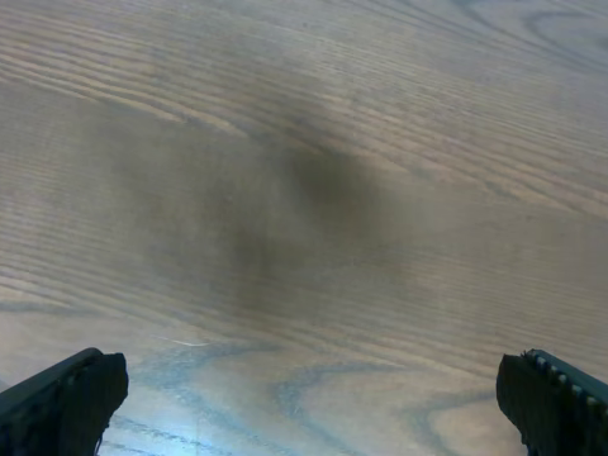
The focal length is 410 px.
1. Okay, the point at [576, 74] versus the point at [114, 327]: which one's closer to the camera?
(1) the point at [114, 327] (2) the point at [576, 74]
(1) the point at [114, 327]
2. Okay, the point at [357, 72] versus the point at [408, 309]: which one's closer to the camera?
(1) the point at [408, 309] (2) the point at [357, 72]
(1) the point at [408, 309]
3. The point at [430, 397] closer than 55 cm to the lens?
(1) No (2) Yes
(2) Yes
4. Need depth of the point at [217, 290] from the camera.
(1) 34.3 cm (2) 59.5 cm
(1) 34.3 cm
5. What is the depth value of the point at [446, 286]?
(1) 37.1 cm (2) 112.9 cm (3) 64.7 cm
(1) 37.1 cm
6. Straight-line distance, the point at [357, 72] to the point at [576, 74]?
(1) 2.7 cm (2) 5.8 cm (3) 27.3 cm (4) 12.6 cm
(3) 27.3 cm
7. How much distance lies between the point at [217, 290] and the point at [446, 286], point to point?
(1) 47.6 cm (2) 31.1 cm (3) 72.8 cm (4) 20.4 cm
(4) 20.4 cm
